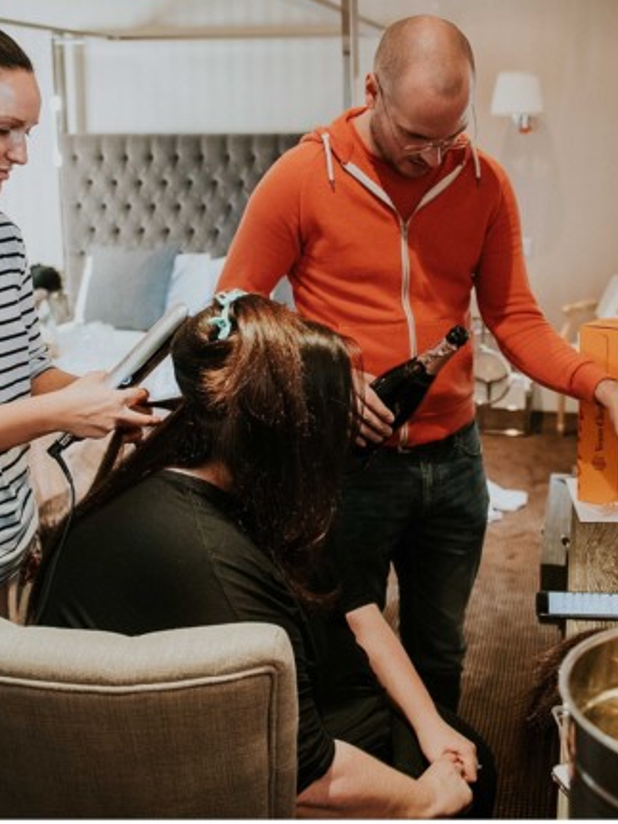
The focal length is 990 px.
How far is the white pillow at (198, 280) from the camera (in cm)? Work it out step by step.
Edges: (204, 253), (190, 313)
True span ~ 27.2 cm
Span in pixels = sqrt((204 - 190)**2 + (313 - 253)**2) = 62 px
Distance = focal length * true span / span in pixels = 990 * 27.2 / 62 = 434.3 cm
